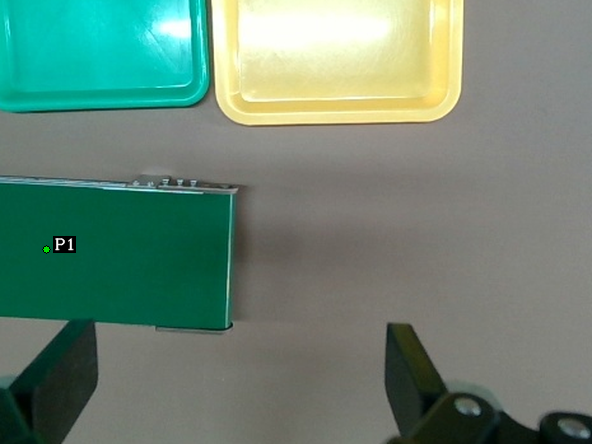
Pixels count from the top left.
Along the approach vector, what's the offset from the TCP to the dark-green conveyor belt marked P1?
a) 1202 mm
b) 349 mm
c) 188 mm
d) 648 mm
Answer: b
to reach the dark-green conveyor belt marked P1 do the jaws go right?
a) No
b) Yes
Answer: a
